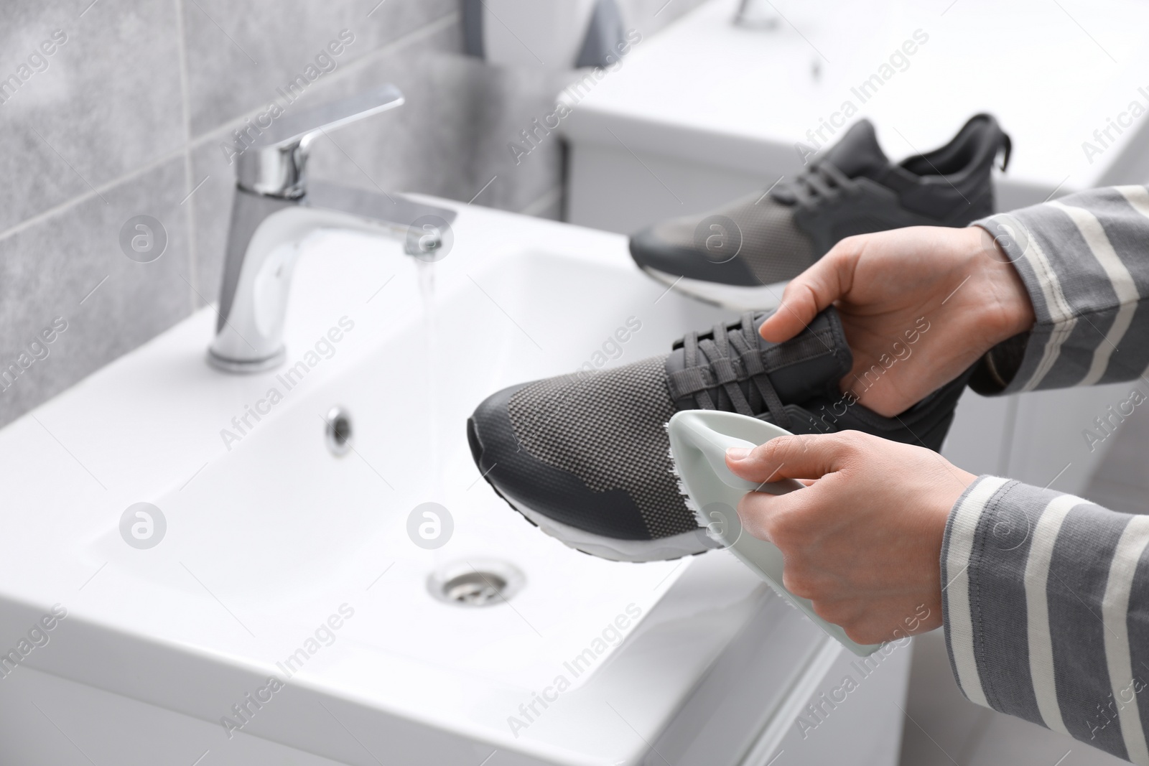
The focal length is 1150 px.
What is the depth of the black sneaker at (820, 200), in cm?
85.7
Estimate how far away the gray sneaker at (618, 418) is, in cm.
60.4
